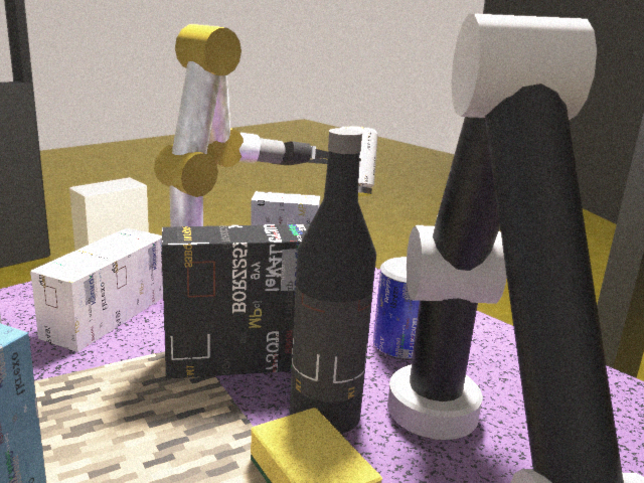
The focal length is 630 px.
What's the range from the camera to the box located at (97,288)? Tell me briefly.
=> 75.6 centimeters, roughly.
What's the range from the camera to the point at (477,99)? Tell me briefly.
=> 44.7 centimeters, roughly.
What's the range from the camera to the bottle located at (334,295)? Tell me briefly.
=> 58.1 centimeters, roughly.
What's the range from the camera to the point at (260,213)? Tell me briefly.
=> 84.1 centimeters, roughly.
